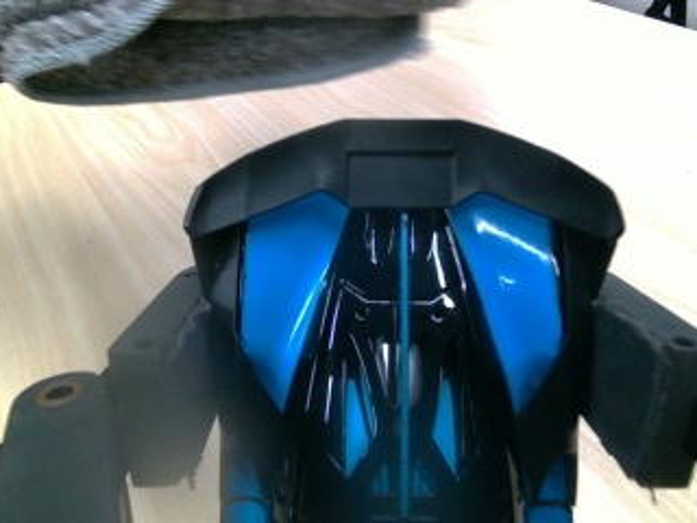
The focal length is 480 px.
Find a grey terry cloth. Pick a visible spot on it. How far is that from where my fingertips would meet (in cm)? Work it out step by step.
Where the fingertips would meet: pixel (383, 288), depth ≈ 11.2 cm
Grey terry cloth: pixel (90, 51), depth ≈ 14.9 cm
Ahead = object depth − fingertip depth = 14.9 − 11.2 = 3.7 cm
Right of the fingertips ≈ -9.0 cm
Down from the fingertips ≈ -7.3 cm
Total distance = √(ahead² + right² + down²) = √(3.7² + (-9.0)² + (-7.3)²) = 12.2 cm
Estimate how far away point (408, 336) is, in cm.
7.9
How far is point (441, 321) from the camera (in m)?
0.078
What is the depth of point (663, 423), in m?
0.064
